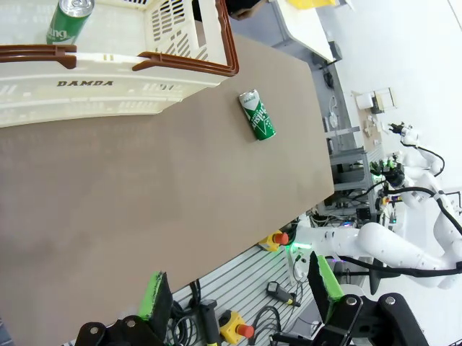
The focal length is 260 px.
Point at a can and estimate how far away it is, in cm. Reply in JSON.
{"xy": [253, 104], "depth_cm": 70.3}
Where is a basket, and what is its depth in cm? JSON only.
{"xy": [141, 57], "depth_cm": 24.3}
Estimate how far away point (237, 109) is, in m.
0.762
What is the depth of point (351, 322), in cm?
8.3
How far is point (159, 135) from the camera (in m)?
0.524
